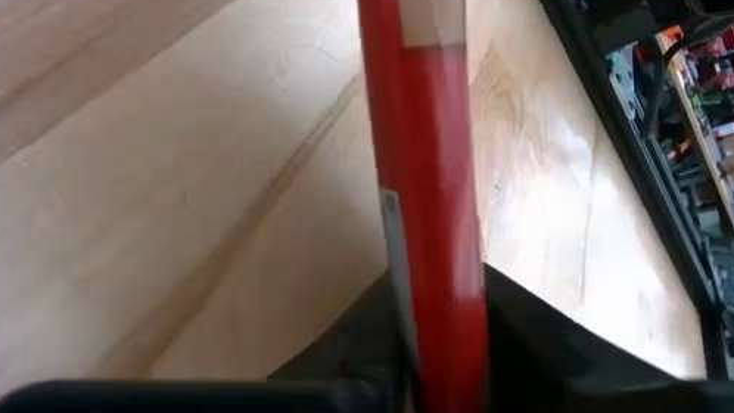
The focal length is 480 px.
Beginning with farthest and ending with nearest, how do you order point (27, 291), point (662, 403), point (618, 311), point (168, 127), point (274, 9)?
point (618, 311) → point (274, 9) → point (168, 127) → point (27, 291) → point (662, 403)

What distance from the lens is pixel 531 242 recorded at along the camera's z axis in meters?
0.247

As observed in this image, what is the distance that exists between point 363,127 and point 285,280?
6.5 centimetres

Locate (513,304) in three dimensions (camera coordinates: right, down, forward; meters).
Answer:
(0.025, 0.017, 0.082)

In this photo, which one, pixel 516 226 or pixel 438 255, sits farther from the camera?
pixel 516 226

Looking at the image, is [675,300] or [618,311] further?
[675,300]

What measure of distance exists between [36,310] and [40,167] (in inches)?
1.06

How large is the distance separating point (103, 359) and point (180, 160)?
46 mm

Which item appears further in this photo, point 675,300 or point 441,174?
point 675,300

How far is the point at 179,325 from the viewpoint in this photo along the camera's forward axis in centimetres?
10.5

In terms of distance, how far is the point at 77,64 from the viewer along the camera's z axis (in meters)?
0.103

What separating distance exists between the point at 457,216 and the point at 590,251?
282 millimetres

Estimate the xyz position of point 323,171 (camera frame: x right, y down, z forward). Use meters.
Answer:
(-0.013, -0.011, 0.148)

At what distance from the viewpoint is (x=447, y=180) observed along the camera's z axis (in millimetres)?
62

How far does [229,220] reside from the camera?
12.1 centimetres

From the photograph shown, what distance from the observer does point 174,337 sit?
0.104 meters

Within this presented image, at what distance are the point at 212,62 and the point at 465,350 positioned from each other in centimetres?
10.0

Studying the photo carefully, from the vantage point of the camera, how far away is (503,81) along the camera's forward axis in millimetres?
272

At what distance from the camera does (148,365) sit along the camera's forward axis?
98mm

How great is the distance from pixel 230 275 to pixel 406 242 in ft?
0.213

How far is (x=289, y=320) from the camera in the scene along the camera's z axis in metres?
0.126

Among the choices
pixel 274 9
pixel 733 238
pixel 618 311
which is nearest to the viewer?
pixel 274 9

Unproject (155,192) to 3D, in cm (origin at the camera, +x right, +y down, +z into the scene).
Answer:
(-4.7, -0.3, 10.9)
